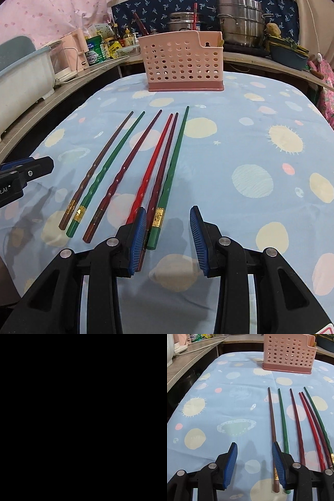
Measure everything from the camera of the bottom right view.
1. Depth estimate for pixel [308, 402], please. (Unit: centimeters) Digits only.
24.8
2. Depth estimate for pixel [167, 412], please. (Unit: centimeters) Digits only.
48.9
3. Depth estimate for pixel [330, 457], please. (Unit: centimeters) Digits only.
15.3
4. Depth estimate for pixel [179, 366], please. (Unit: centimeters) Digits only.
27.8
